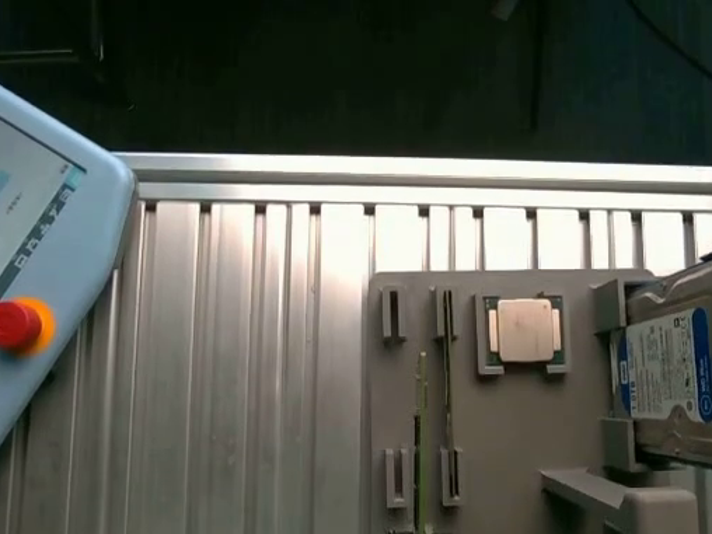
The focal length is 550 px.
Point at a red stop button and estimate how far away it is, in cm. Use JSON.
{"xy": [13, 325], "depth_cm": 32.8}
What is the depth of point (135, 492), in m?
0.375
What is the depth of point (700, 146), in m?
1.366
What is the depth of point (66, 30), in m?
1.089
